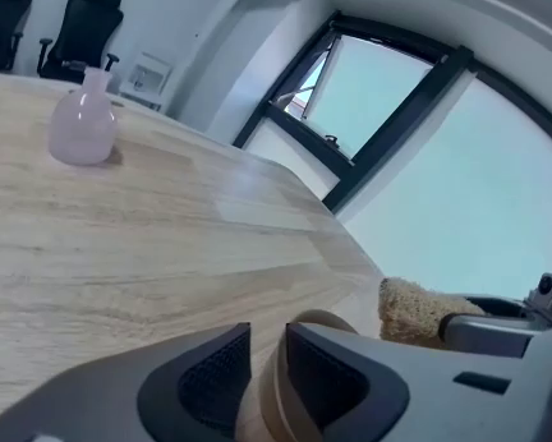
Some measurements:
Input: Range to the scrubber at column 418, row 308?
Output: Around 11.7 centimeters.
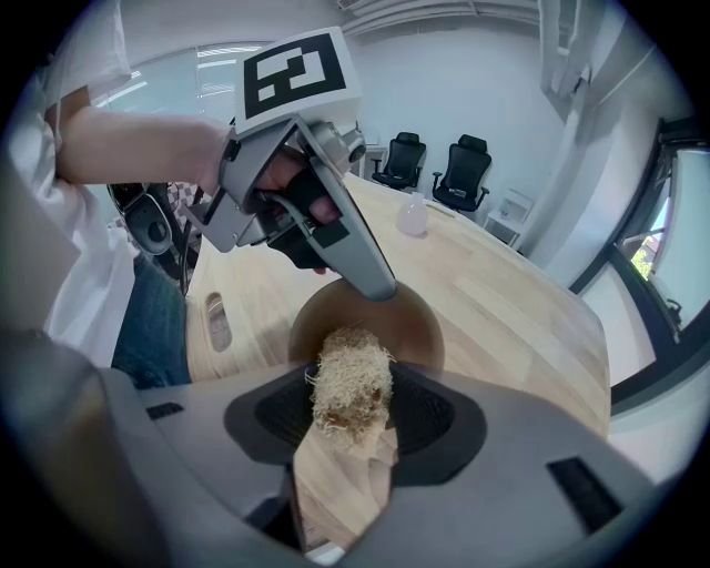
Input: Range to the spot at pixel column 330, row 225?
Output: Around 9.2 centimeters.
